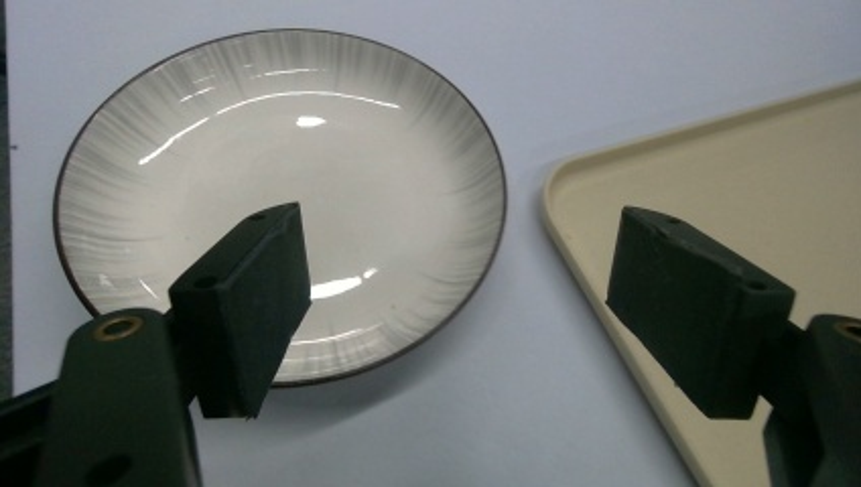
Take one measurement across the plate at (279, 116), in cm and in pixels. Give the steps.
True span ≈ 17.6 cm
Edges: (87, 120), (483, 272)
Span in pixels = √((483 - 87)² + (272 - 120)²) = 424 px
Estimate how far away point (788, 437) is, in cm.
6.6
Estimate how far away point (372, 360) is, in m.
0.16
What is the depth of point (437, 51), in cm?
28.1
